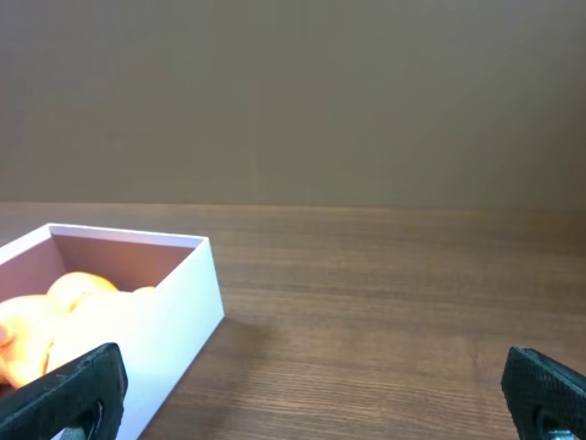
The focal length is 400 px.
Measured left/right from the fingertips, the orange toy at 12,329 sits 220 mm left.
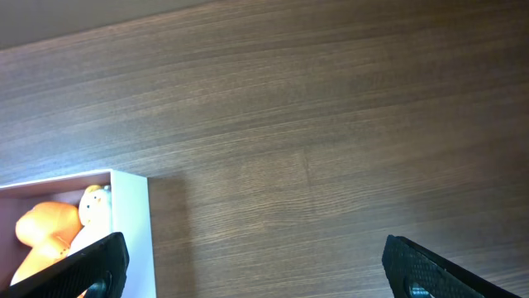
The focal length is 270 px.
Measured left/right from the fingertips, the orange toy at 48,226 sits 265 mm left.
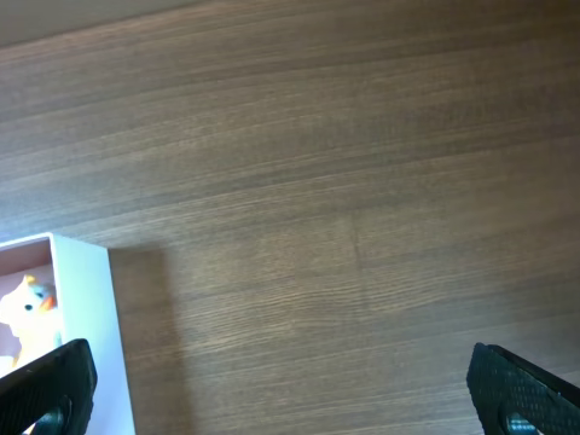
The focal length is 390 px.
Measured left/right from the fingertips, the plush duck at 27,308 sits 231 mm left.
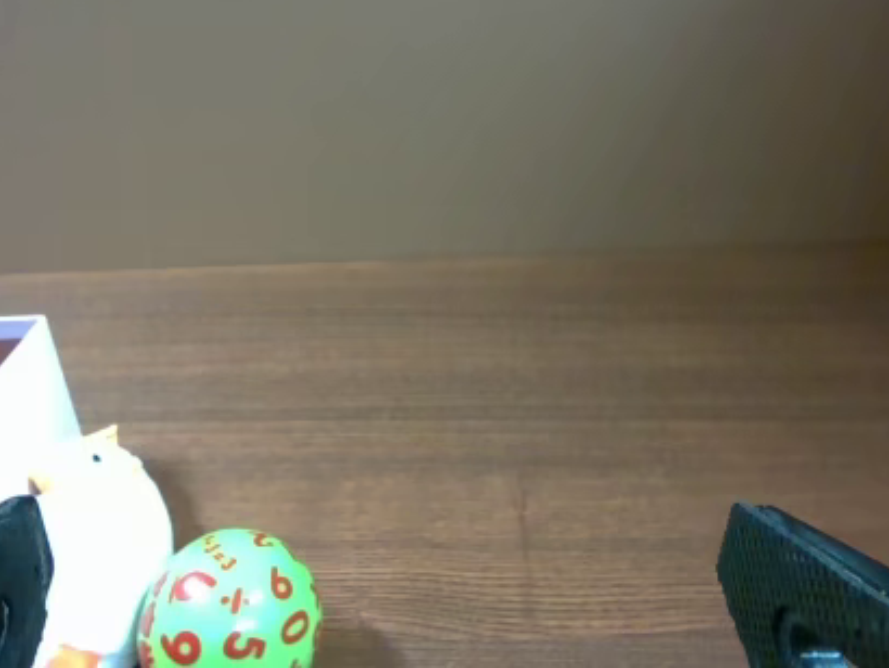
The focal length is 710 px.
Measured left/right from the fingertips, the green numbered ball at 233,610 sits 58 mm left.
